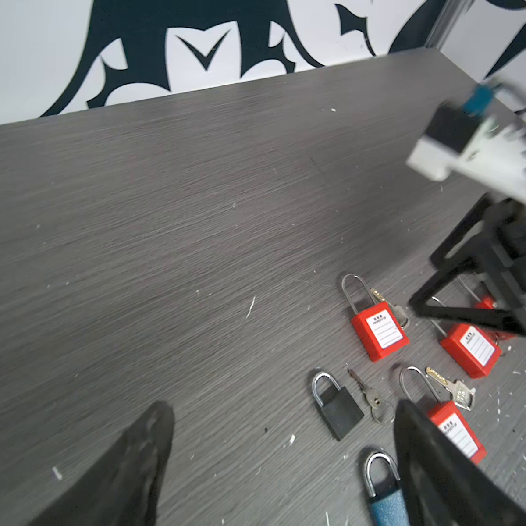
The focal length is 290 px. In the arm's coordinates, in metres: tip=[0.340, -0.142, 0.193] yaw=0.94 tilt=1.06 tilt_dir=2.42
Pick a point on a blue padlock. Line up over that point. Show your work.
Blue padlock: pixel (387, 505)
Spot straight below the gripper: (244, 444)
Gap right in the picture ≈ 0.113 m
Gap up in the picture ≈ -0.039 m
Picture right, in the arm's axes = (cos(yaw), sin(yaw)) = (cos(0.94), sin(0.94)) = (0.590, 0.808)
Picture up, in the arm's axes = (-sin(yaw), cos(yaw)) = (-0.808, 0.590)
Move = gap right * picture right + gap up * picture up = 0.113 * (0.590, 0.808) + (-0.039) * (-0.808, 0.590) = (0.098, 0.068) m
New position = tip + move = (0.340, -0.142) + (0.098, 0.068) = (0.438, -0.074) m
Distance to move = sqrt(0.098^2 + 0.068^2) = 0.119 m
Lined up to begin with (within 0.02 m)? 0.119 >= 0.02, so no
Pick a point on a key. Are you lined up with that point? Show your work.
Key: pixel (463, 395)
Spot straight below the gripper: (244, 444)
Gap right in the picture ≈ 0.219 m
Gap up in the picture ≈ 0.038 m
Picture right, in the arm's axes = (cos(yaw), sin(yaw)) = (cos(0.94), sin(0.94)) = (0.590, 0.808)
Picture up, in the arm's axes = (-sin(yaw), cos(yaw)) = (-0.808, 0.590)
Move = gap right * picture right + gap up * picture up = 0.219 * (0.590, 0.808) + 0.038 * (-0.808, 0.590) = (0.099, 0.199) m
New position = tip + move = (0.340, -0.142) + (0.099, 0.199) = (0.439, 0.057) m
Distance to move = sqrt(0.099^2 + 0.199^2) = 0.222 m
Lined up (within 0.02 m)? 0.222 >= 0.02, so no
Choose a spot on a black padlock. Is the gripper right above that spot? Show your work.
Black padlock: pixel (340, 411)
Spot straight below the gripper: (244, 444)
Gap right in the picture ≈ 0.083 m
Gap up in the picture ≈ 0.022 m
Picture right, in the arm's axes = (cos(yaw), sin(yaw)) = (cos(0.94), sin(0.94)) = (0.590, 0.808)
Picture up, in the arm's axes = (-sin(yaw), cos(yaw)) = (-0.808, 0.590)
Move = gap right * picture right + gap up * picture up = 0.083 * (0.590, 0.808) + 0.022 * (-0.808, 0.590) = (0.031, 0.080) m
New position = tip + move = (0.340, -0.142) + (0.031, 0.080) = (0.371, -0.062) m
Distance to move = sqrt(0.031^2 + 0.080^2) = 0.086 m
Lined up (within 0.02 m)? 0.086 >= 0.02, so no
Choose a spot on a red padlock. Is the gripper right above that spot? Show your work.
Red padlock: pixel (375, 324)
Spot straight below the gripper: (244, 444)
Gap right in the picture ≈ 0.126 m
Gap up in the picture ≈ 0.096 m
Picture right, in the arm's axes = (cos(yaw), sin(yaw)) = (cos(0.94), sin(0.94)) = (0.590, 0.808)
Picture up, in the arm's axes = (-sin(yaw), cos(yaw)) = (-0.808, 0.590)
Move = gap right * picture right + gap up * picture up = 0.126 * (0.590, 0.808) + 0.096 * (-0.808, 0.590) = (-0.003, 0.158) m
New position = tip + move = (0.340, -0.142) + (-0.003, 0.158) = (0.337, 0.016) m
Distance to move = sqrt((-0.003)^2 + 0.158^2) = 0.158 m
Lined up (within 0.02 m)? 0.158 >= 0.02, so no
